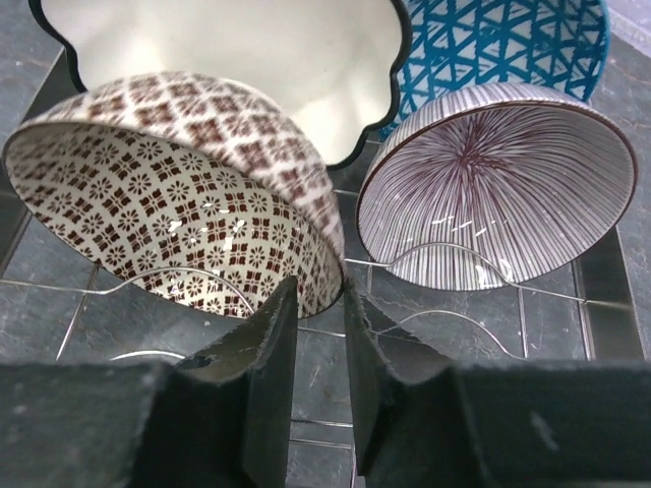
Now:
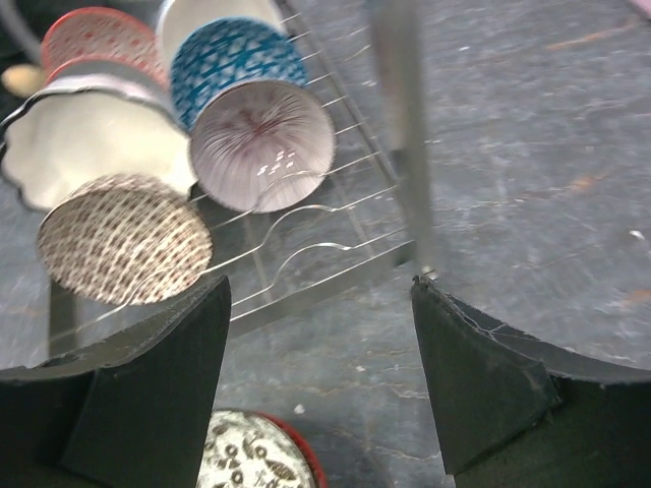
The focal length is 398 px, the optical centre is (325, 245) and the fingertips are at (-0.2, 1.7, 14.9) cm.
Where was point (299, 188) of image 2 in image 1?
[457, 271]
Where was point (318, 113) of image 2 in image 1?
[580, 208]
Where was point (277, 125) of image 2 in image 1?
[491, 168]
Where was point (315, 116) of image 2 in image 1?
[564, 203]
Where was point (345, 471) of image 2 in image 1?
out of view
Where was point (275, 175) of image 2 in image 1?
[436, 229]
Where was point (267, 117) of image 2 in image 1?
[492, 150]
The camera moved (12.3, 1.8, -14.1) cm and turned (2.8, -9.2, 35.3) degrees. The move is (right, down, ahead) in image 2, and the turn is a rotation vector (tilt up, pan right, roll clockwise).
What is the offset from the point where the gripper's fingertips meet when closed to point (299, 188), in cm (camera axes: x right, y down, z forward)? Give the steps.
In image 1: (457, 271)
Lens distortion: small
Without the rotation = (457, 271) rotated by (-2.8, 9.2, -35.3) degrees = (524, 185)
Parallax in x = 524 - 299 = 225 px
Pixels from centre = 524 - 325 = 199 px
Depth = (focal length · move right - pixels from centre · move ahead) / parallax = (398 · 12.3 - 199 · (-14.1)) / 225 = (4895.4 - (-2805.9)) / 225 = 7701.3 / 225 = 34.2 cm
Right of the camera = (x - centre x) · depth / focal length = (299 - 325) · 34.2 / 398 = -2.2 cm
Down from the camera = (y - centre y) · depth / focal length = (188 - 245) · 34.2 / 398 = -4.9 cm
From the fingertips = (right, down, depth) - fingertips = (-2.2, -4.9, 34.2) - (-0.2, 1.7, 14.9) = (-2.0, -6.6, 19.3) cm
Between the fingers? no
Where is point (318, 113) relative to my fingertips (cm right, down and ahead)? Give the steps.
In image 1: (580, 208)
Lens distortion: small
Without the rotation = (580, 208) rotated by (-2.8, 9.2, -35.3) degrees = (600, 48)
Parallax in x = 600 - 318 = 282 px
Pixels from centre = 600 - 325 = 275 px
Depth = (focal length · move right - pixels from centre · move ahead) / parallax = (398 · 12.3 - 275 · (-14.1)) / 282 = (4895.4 - (-3877.5)) / 282 = 8772.9 / 282 = 31.1 cm
Right of the camera = (x - centre x) · depth / focal length = (318 - 325) · 31.1 / 398 = -0.5 cm
Down from the camera = (y - centre y) · depth / focal length = (113 - 245) · 31.1 / 398 = -10.3 cm
From the fingertips = (right, down, depth) - fingertips = (-0.5, -10.3, 31.1) - (-0.2, 1.7, 14.9) = (-0.3, -12.0, 16.2) cm
Between the fingers? no
